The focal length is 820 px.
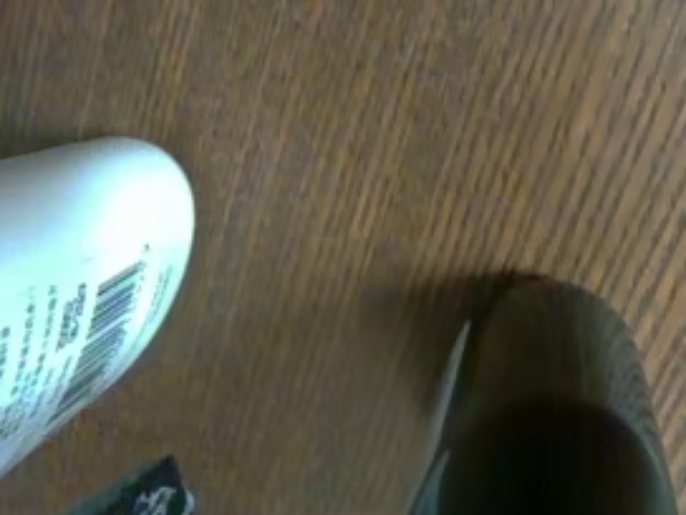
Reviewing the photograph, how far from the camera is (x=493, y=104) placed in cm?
13.9

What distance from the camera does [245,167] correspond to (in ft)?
0.50

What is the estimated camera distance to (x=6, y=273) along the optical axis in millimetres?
107

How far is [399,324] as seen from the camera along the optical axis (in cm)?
15.5

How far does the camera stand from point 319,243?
154 millimetres

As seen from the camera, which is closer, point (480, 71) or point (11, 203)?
point (11, 203)

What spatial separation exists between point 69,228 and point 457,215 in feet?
0.20

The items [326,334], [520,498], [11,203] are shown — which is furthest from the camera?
[326,334]

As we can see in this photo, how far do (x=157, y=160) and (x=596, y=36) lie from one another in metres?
0.08

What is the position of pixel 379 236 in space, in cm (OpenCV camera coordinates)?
(0.7, -0.4, 15.1)

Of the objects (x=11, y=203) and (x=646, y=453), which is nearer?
(x=646, y=453)

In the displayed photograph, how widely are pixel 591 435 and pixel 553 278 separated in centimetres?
5.6

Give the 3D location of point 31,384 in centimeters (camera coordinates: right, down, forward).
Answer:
(-3.9, 1.6, 11.7)

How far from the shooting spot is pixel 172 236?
147 mm

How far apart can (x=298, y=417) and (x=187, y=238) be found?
0.134 ft

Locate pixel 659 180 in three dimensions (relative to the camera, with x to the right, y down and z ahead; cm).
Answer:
(5.5, -1.3, 13.5)

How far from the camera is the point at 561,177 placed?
140 millimetres

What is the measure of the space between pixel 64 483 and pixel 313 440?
0.05 m

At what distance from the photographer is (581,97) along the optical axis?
135 mm

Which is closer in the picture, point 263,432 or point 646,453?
point 646,453

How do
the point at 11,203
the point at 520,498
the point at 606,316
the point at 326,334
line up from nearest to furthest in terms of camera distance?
the point at 520,498, the point at 11,203, the point at 606,316, the point at 326,334

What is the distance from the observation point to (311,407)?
0.541 ft
